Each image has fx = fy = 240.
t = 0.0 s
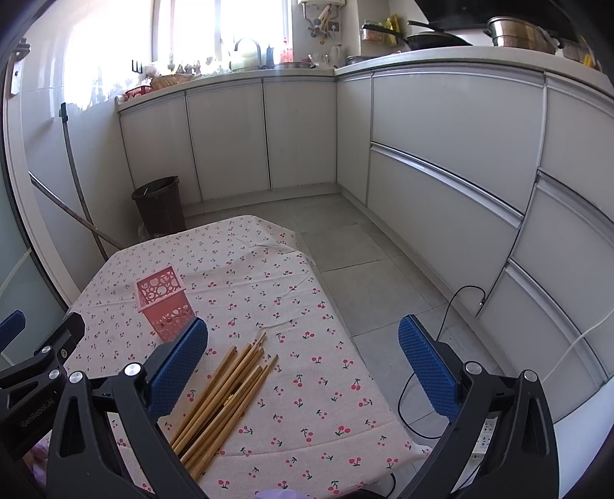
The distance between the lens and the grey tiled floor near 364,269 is 34.2 inches.
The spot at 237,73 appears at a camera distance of 35.4 inches.
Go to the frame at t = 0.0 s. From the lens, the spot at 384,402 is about 9.7 inches away.
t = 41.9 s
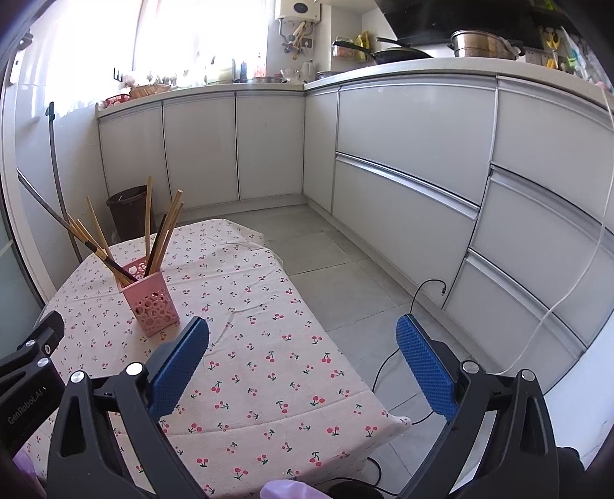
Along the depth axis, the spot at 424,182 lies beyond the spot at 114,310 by 10.0 inches.
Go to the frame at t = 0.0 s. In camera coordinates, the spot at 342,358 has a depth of 12.0 inches.
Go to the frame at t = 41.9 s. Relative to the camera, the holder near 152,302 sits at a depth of 11.7 inches.
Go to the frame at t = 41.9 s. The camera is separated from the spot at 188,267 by 18.2 inches.
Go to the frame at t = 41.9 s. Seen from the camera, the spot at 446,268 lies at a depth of 22.7 inches.
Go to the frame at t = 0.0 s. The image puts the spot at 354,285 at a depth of 31.5 inches.
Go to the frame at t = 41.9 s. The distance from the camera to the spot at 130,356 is 10.5 inches.
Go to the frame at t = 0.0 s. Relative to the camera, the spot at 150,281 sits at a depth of 12.4 inches.
